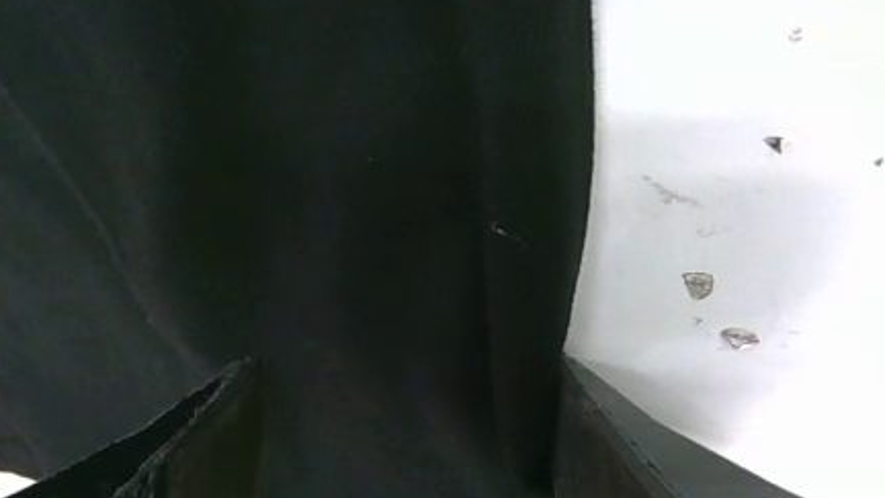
Based on the image, should the gripper go left or right to retreat from the black cloth at 152,80?
1. right
2. left
1.
Would the fingertips overshoot the black cloth at 152,80 if the gripper advanced 12 millimeters?
1. Yes
2. No
2.
